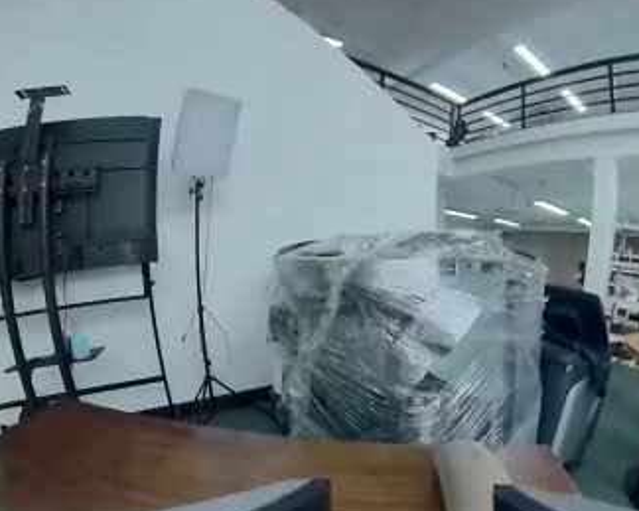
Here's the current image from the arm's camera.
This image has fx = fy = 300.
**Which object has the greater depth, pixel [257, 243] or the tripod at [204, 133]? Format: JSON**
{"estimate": "pixel [257, 243]"}

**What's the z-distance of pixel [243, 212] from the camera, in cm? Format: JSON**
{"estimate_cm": 171.9}

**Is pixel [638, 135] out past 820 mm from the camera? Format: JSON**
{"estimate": true}

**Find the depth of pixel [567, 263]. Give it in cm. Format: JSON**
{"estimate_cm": 450.4}

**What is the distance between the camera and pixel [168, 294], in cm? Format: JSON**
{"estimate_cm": 152.4}

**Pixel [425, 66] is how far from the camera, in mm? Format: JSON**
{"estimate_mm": 5380}

